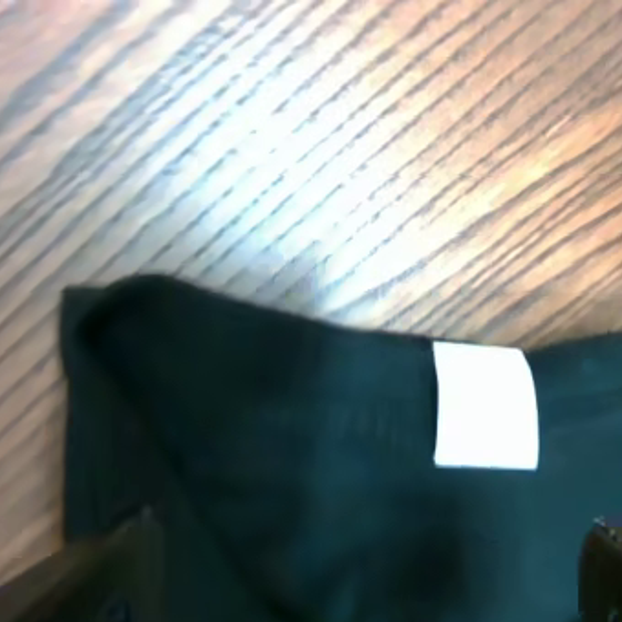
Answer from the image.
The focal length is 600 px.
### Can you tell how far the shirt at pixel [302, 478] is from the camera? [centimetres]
17.7 cm

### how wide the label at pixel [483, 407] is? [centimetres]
3.1 cm

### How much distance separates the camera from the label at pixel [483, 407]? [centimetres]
18.4 cm

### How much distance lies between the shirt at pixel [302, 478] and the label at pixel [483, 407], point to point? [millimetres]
59 mm

